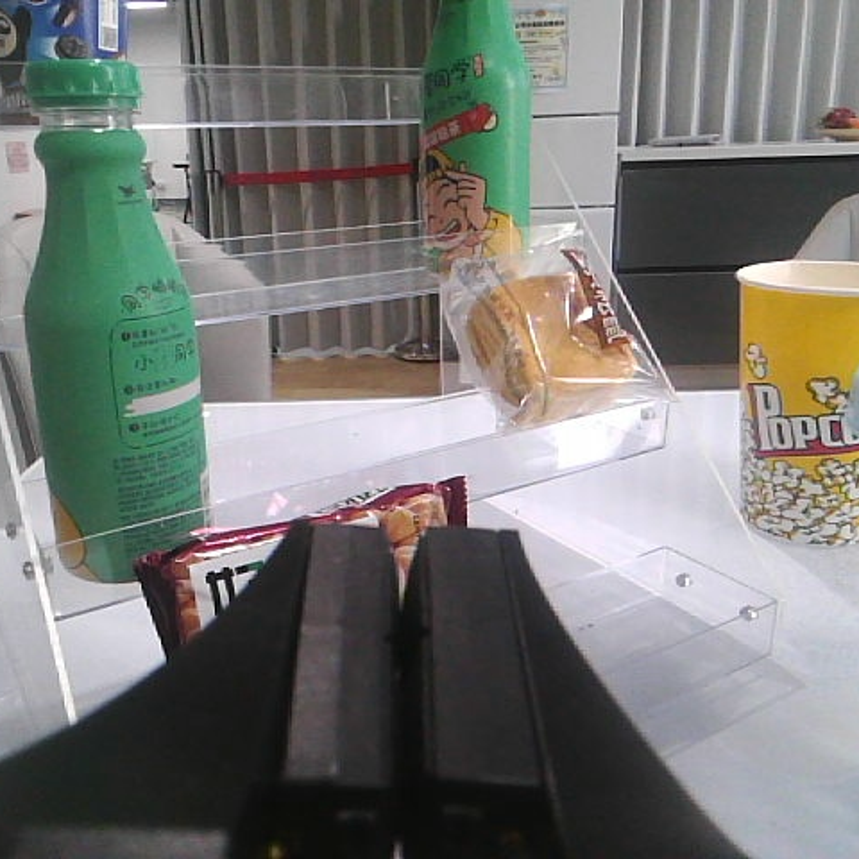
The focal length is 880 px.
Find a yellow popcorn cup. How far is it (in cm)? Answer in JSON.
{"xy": [825, 401], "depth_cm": 55.6}
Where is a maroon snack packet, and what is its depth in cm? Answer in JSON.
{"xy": [219, 573], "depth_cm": 33.1}
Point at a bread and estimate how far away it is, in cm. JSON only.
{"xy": [550, 340], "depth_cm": 45.9}
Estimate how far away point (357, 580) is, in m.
0.104
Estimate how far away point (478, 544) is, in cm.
11.0
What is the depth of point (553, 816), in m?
0.067
